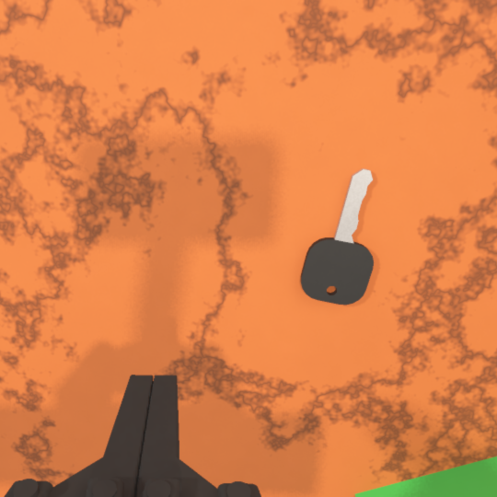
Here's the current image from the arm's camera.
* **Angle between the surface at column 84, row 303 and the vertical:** 90 degrees
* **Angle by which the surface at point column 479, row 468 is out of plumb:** 0 degrees
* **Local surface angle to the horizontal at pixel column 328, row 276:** 0 degrees
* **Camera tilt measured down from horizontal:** 71 degrees
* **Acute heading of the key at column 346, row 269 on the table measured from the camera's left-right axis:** 78 degrees
